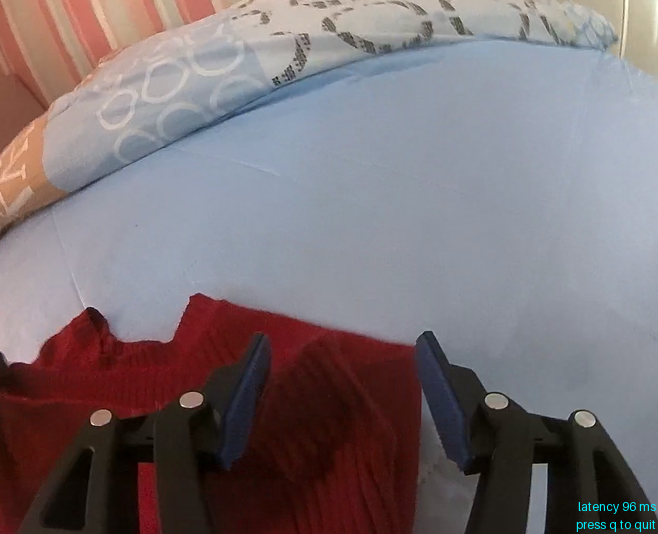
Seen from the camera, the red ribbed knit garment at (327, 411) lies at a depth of 0.154 meters.
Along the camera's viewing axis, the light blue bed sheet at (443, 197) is 0.245 meters out.
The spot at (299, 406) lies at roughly 0.156 meters from the camera.
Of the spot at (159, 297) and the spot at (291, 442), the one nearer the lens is the spot at (291, 442).
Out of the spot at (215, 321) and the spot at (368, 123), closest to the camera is the spot at (215, 321).
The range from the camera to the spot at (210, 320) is 0.214 meters.
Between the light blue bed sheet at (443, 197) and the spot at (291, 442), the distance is 0.209 meters.
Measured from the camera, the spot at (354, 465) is 0.135 meters away.
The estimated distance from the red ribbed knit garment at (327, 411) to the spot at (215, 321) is 0.104 meters.
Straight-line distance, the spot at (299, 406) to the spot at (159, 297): 0.175 meters.
